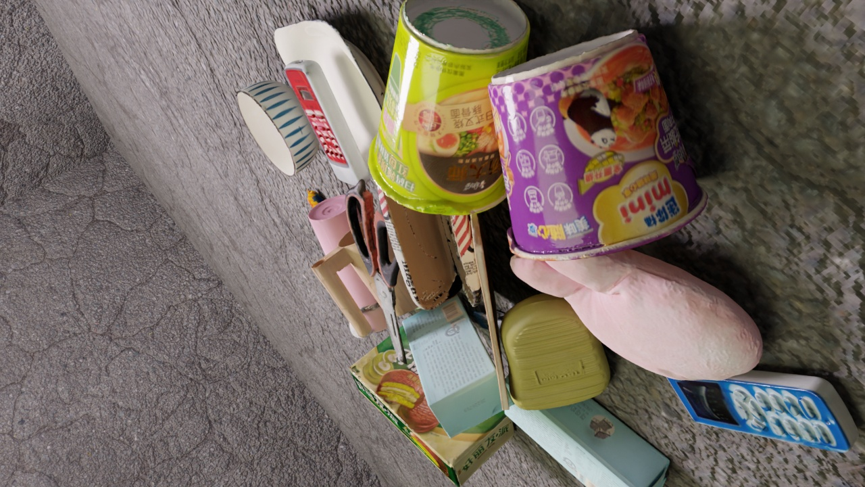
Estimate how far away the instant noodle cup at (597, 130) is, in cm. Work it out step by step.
Edges: (556, 51), (622, 249)
Real span: about 11.5 cm
Span in pixels = sqrt((622 - 556)^2 + (249 - 51)^2) = 209 px
Focal length: about 620 px
Depth = focal length * real span / span in pixels = 620 * 11.5 / 209 = 34.1 cm
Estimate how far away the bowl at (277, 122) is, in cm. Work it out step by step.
Edges: (253, 84), (299, 171)
Real span: about 12.0 cm
Span in pixels = sqrt((299 - 253)^2 + (171 - 84)^2) = 98 px
Depth = focal length * real span / span in pixels = 620 * 12.0 / 98 = 75.9 cm
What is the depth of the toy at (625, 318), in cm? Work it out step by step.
Edges: (515, 256), (735, 376)
Real span: about 16.4 cm
Span in pixels = sqrt((735 - 515)^2 + (376 - 256)^2) = 251 px
Depth = focal length * real span / span in pixels = 620 * 16.4 / 251 = 40.5 cm
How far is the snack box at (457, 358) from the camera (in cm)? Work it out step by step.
Edges: (431, 309), (477, 425)
Real span: about 13.5 cm
Span in pixels = sqrt((477 - 431)^2 + (425 - 309)^2) = 125 px
Depth = focal length * real span / span in pixels = 620 * 13.5 / 125 = 67.0 cm
